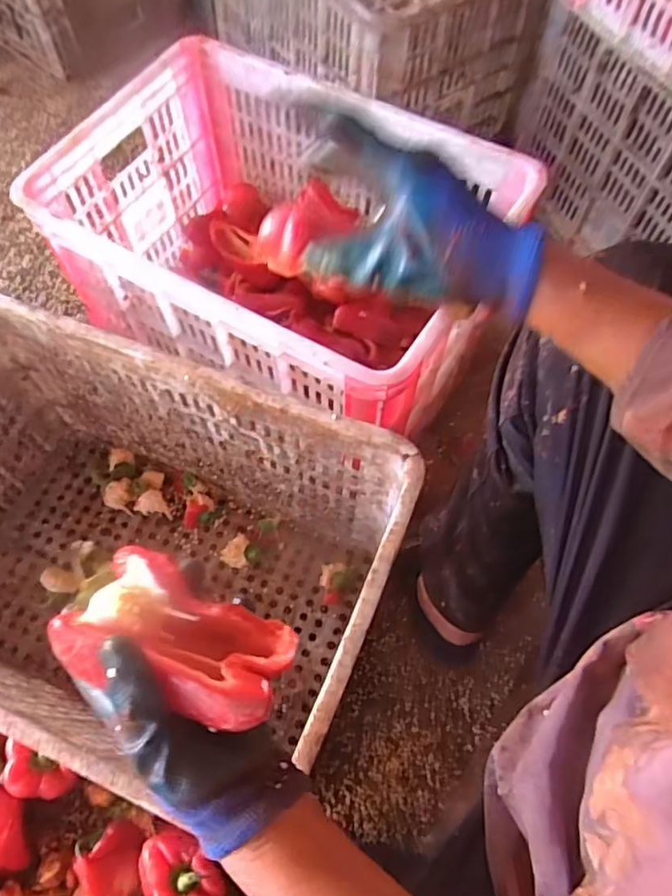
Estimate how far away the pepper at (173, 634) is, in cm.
32.8
